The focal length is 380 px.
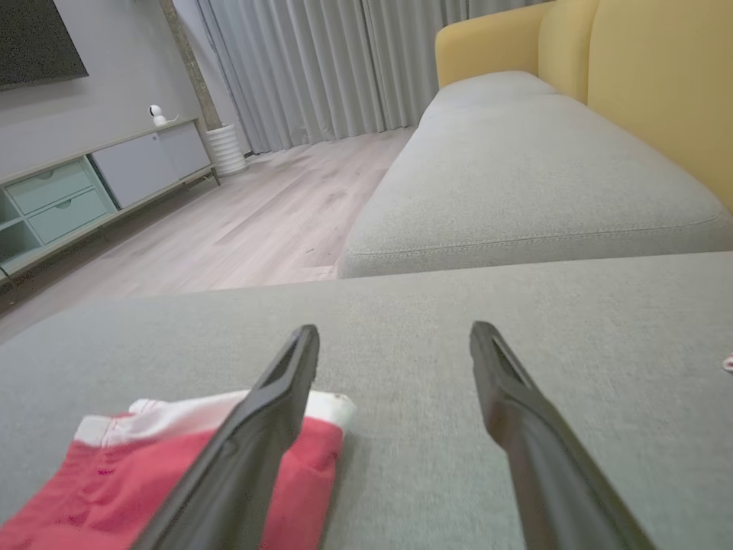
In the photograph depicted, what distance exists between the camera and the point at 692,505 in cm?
14.1

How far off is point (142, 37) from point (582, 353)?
11.453ft

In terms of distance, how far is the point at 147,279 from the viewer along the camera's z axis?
5.316 ft

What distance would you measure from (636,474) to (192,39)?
13.005 feet

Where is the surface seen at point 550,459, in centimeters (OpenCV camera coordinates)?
(3.2, 3.3, 6.2)

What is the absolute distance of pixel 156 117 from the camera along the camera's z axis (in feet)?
8.84

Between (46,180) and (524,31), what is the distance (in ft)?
8.55

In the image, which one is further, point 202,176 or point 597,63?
point 202,176

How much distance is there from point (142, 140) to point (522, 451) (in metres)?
2.79

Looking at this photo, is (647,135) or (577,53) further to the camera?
(577,53)

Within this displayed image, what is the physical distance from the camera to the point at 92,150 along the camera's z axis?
81.11 inches

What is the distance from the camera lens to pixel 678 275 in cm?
29.2

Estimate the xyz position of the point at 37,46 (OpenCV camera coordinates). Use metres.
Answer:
(-1.709, -1.188, 2.049)

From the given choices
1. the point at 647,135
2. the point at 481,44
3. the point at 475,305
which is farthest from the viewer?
the point at 481,44

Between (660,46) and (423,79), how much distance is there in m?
2.85

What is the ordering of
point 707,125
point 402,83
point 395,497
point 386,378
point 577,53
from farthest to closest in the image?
1. point 402,83
2. point 577,53
3. point 707,125
4. point 386,378
5. point 395,497

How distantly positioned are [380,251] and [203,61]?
3589mm

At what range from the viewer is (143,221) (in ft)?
8.40

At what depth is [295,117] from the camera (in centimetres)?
368.8

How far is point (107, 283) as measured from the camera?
1698 mm

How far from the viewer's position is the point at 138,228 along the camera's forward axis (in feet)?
8.00

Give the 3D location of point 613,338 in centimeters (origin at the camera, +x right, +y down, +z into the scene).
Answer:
(16.3, 4.1, 23.5)

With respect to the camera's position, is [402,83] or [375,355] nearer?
[375,355]
